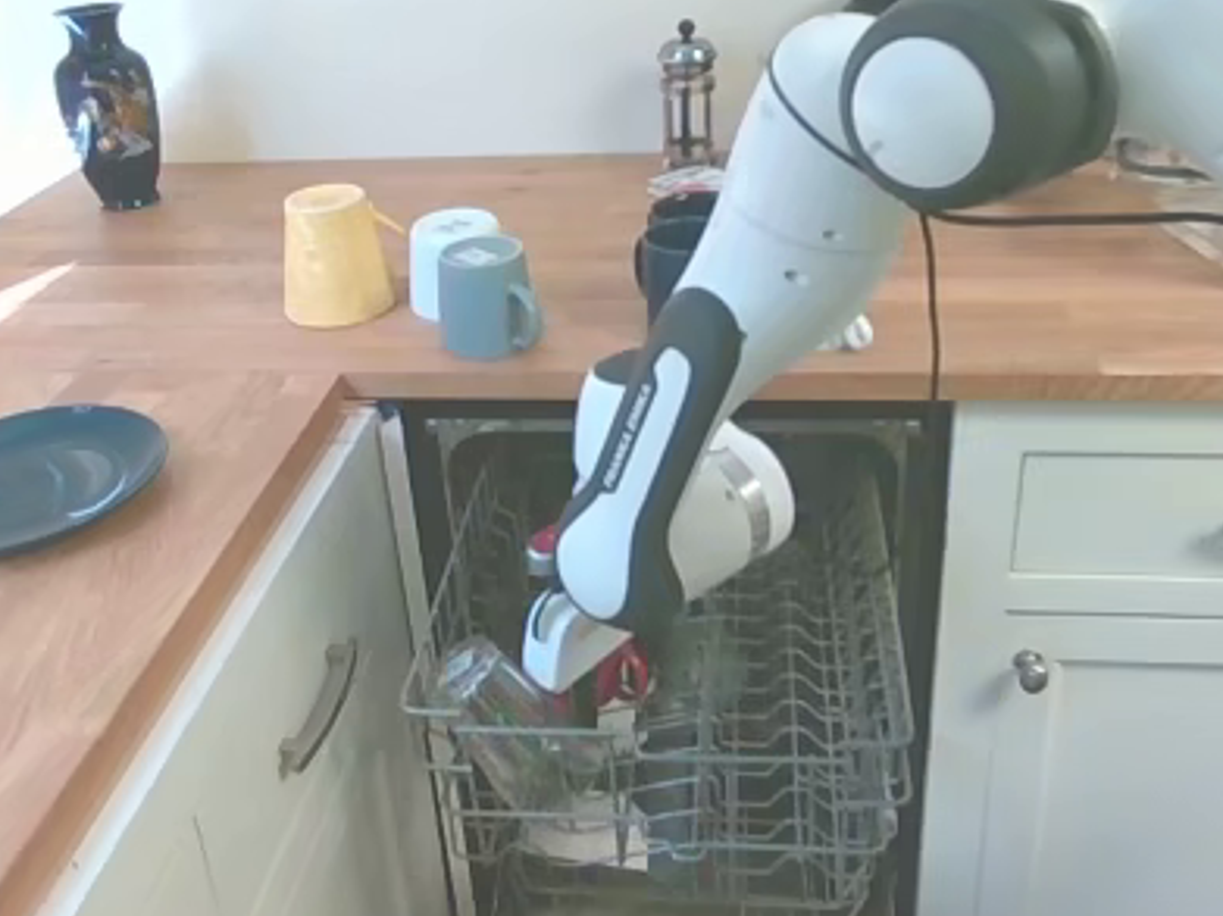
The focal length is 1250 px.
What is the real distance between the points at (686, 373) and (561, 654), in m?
0.31
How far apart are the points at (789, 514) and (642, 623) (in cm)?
14.3
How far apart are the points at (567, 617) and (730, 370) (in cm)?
30.0
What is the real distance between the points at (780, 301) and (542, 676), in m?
0.39
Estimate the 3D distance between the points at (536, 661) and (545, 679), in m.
0.01
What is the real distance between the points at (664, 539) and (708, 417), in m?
0.09
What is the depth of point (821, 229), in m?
0.71
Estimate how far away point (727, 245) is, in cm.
73.6
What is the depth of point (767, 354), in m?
0.72
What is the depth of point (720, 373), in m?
0.72
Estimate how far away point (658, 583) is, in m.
0.79
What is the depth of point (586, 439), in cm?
90.4
